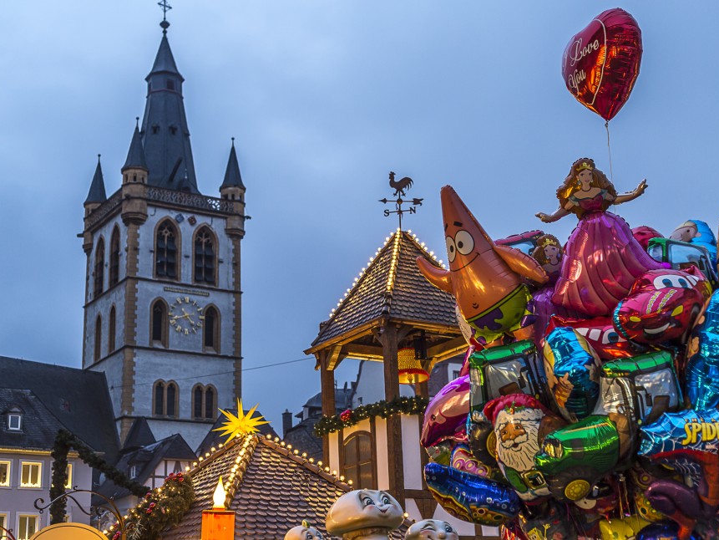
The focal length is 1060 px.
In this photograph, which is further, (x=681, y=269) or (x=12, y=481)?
(x=12, y=481)

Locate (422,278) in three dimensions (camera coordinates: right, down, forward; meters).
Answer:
(0.84, 0.12, 14.24)

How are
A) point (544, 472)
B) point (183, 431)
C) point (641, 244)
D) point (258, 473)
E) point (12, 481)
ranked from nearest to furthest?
point (544, 472), point (641, 244), point (258, 473), point (12, 481), point (183, 431)

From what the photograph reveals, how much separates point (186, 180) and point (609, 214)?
67091 mm

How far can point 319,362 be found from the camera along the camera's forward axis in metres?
14.3

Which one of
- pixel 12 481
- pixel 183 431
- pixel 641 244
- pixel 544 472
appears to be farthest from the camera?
pixel 183 431

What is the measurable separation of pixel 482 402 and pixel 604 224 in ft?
4.57

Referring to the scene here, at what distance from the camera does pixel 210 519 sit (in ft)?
26.2

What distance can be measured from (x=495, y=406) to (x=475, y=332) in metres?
0.90

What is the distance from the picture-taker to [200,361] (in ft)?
225

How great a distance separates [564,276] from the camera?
275 inches

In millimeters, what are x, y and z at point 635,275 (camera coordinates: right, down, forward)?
(1740, 34, 6701)

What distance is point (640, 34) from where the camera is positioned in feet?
24.8

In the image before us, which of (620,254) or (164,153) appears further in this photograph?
(164,153)

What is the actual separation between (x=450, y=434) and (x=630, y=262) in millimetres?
1844

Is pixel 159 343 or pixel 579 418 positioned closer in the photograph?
pixel 579 418

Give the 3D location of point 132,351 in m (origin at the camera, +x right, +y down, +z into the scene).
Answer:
(-14.11, 5.06, 66.11)

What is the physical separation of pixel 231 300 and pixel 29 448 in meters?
26.7

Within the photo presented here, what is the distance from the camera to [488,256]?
718cm

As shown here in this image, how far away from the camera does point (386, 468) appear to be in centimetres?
1358

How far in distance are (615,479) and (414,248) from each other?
8.24 m

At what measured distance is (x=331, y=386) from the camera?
14.4 metres

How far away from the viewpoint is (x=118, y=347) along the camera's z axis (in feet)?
221
